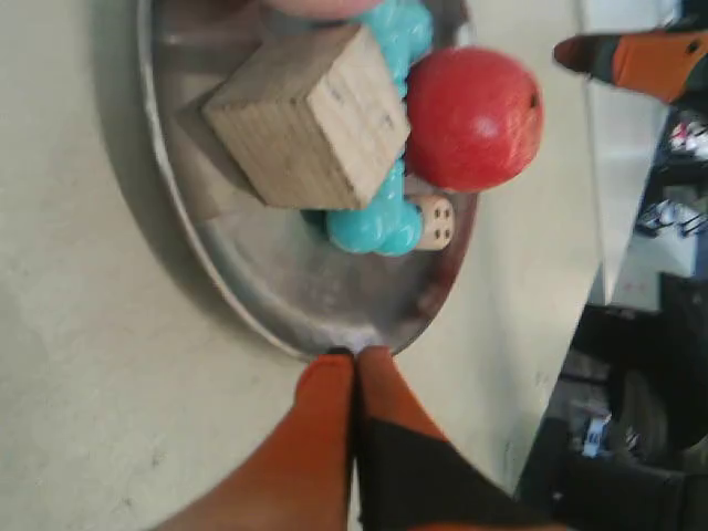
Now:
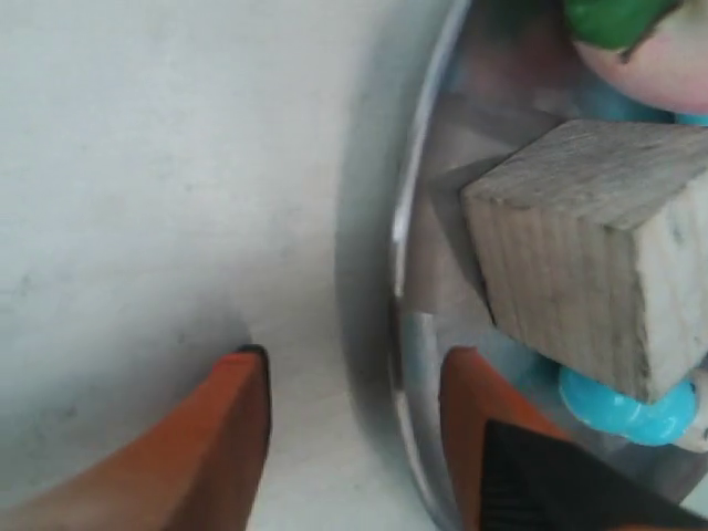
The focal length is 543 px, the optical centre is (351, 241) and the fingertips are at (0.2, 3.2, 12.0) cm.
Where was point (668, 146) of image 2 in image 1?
[324, 42]
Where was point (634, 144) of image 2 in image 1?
[304, 47]
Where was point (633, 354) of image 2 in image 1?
[340, 179]
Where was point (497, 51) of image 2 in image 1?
[192, 4]
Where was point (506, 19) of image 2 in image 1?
out of view
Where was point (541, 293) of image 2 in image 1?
[279, 163]
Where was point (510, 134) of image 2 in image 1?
[224, 62]
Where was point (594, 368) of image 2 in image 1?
[327, 200]
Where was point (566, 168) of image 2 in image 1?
[265, 73]
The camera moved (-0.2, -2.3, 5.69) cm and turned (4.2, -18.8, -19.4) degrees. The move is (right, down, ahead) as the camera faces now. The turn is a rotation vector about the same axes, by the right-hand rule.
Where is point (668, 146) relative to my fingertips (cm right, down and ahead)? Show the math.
In image 1: (324, 42)
Lens distortion: small
Corrected for the turn = (324, 42) rotated by (-4.2, 18.8, 19.4) degrees = (566, 109)
Shift in x = 566 - 668 = -102 px
Pixels from centre = 566 - 351 = 215 px
Depth = (focal length * move right - pixels from centre * move ahead) / shift = (543 * (-0.2) - 215 * 5.69) / (-102) = (-108.6 - 1223.35) / (-102) = -1331.95 / (-102) = 13.1 cm
Right of the camera = (x - centre x) * depth / focal length = (668 - 351) * 13.1 / 543 = 7.6 cm
Down from the camera = (y - centre y) * depth / focal length = (146 - 241) * 13.1 / 543 = -2.3 cm
From the fingertips = (right, down, depth) - fingertips = (7.6, -2.3, 13.1) - (0.2, 3.2, 12.0) = (7.4, -5.5, 1.1) cm
Between the fingers? no
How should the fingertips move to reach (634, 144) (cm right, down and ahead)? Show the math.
In image 1: (304, 47)
Lens distortion: small
Corrected for the turn = (304, 47) rotated by (-4.2, 18.8, 19.4) degrees = (544, 109)
Shift in x = 544 - 634 = -90 px
Pixels from centre = 544 - 351 = 193 px
Depth = (focal length * move right - pixels from centre * move ahead) / shift = (543 * (-0.2) - 193 * 5.69) / (-90) = (-108.6 - 1098.17) / (-90) = -1206.77 / (-90) = 13.4 cm
Right of the camera = (x - centre x) * depth / focal length = (634 - 351) * 13.4 / 543 = 7.0 cm
Down from the camera = (y - centre y) * depth / focal length = (144 - 241) * 13.4 / 543 = -2.4 cm
From the fingertips = (right, down, depth) - fingertips = (7.0, -2.4, 13.4) - (0.2, 3.2, 12.0) = (6.8, -5.6, 1.4) cm
Between the fingers? no
